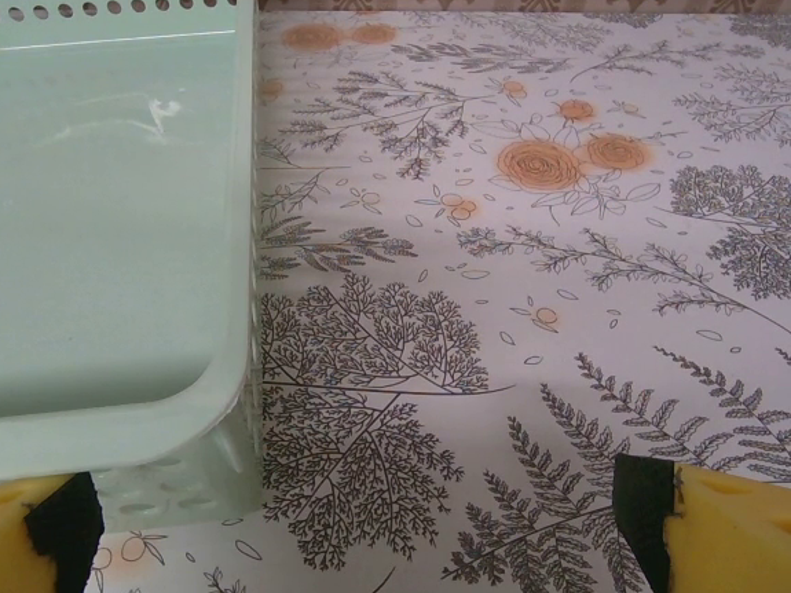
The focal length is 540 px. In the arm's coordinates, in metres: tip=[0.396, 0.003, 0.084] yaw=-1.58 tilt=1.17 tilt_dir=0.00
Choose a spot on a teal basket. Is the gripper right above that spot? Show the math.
Teal basket: pixel (83, 295)
Spot straight below the gripper: (365, 588)
Gap right in the picture ~ -0.108 m
Gap up in the picture ~ 0.104 m
Picture right, in the arm's axes = (cos(yaw), sin(yaw)) = (cos(-1.58), sin(-1.58)) = (-0.009, -1.000)
Picture up, in the arm's axes = (-sin(yaw), cos(yaw)) = (1.000, -0.009)
Move = gap right * picture right + gap up * picture up = -0.108 * (-0.009, -1.000) + 0.104 * (1.000, -0.009) = (0.105, 0.107) m
New position = tip + move = (0.396, 0.003) + (0.105, 0.107) = (0.501, 0.110) m
Distance to move = sqrt(0.105**2 + 0.107**2) = 0.150 m
Lined up (within 0.02 m)? 0.150 >= 0.02, so no
